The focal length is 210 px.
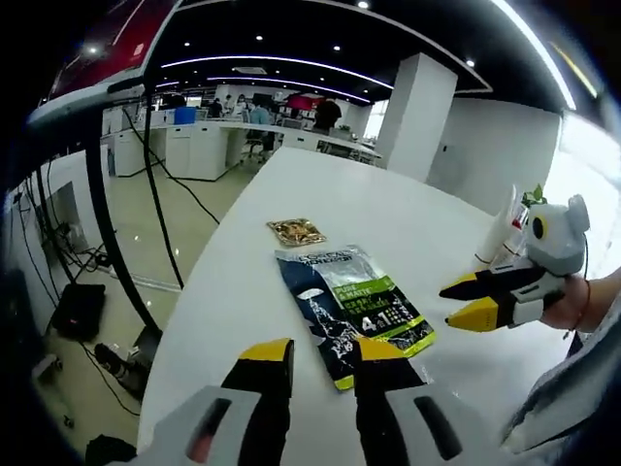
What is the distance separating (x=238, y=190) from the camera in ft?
6.854

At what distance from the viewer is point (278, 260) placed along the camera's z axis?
21.3 cm

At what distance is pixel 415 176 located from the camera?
2686 millimetres

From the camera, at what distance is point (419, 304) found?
7.91 inches

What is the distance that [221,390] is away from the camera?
57mm

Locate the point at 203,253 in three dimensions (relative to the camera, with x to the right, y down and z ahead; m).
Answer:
(-0.123, 0.009, 0.193)

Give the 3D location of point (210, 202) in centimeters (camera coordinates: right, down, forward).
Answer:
(-105.2, -41.2, 174.8)

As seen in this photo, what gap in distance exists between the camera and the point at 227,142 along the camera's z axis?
2212mm

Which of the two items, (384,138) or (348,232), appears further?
(384,138)

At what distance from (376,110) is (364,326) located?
5.811 meters

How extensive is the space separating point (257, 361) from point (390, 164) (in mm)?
2943

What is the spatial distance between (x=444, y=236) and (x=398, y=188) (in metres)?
0.328

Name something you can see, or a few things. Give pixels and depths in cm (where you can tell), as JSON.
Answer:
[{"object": "white table", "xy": [388, 209], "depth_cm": 45.3}, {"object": "skincare bottles", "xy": [506, 231]}, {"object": "small gold packet", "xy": [297, 231], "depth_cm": 27.1}]

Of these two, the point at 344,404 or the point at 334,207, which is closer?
the point at 344,404

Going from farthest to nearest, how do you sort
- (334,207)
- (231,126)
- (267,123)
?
(267,123) > (231,126) > (334,207)

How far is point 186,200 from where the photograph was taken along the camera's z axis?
1687mm

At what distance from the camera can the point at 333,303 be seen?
0.177 metres

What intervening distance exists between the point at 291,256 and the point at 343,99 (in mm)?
6080
